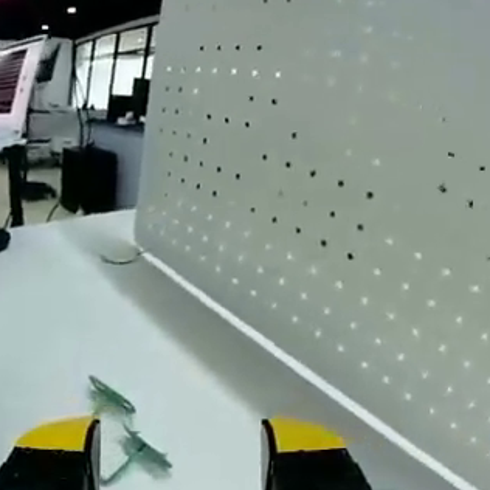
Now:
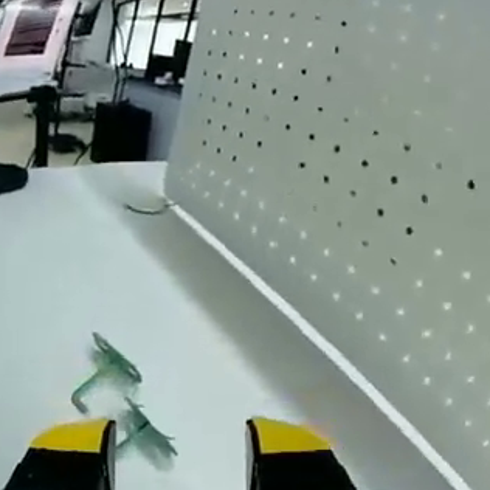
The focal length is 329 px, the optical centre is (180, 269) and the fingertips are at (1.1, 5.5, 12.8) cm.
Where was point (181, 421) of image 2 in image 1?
[174, 438]
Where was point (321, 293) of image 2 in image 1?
[281, 318]
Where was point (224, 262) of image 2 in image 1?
[195, 301]
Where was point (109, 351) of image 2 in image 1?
[105, 390]
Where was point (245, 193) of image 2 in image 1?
[207, 238]
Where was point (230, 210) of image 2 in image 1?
[196, 253]
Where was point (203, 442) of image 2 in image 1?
[198, 458]
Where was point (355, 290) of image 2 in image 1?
[312, 313]
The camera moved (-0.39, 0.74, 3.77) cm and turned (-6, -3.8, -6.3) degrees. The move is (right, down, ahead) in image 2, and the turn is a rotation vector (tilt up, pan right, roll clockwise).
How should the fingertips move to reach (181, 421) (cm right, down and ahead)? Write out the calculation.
In image 1: (174, 438)
Lens distortion: too large to triangulate
Depth: about 18.6 cm
Right of the camera: about 0.0 cm
Down from the camera: about 9.3 cm
From the fingertips = (right, down, depth) - fingertips = (0.0, 9.3, 18.6) - (1.1, 5.5, 12.8) = (-1.1, 3.8, 5.8) cm
Between the fingers? no
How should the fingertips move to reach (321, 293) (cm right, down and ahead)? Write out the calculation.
In image 1: (281, 318)
Lens distortion: too large to triangulate
Depth: about 25.4 cm
Right of the camera: about 11.7 cm
Down from the camera: about 2.0 cm
From the fingertips = (right, down, depth) - fingertips = (11.7, 2.0, 25.4) - (1.1, 5.5, 12.8) = (10.6, -3.5, 12.6) cm
Between the fingers? no
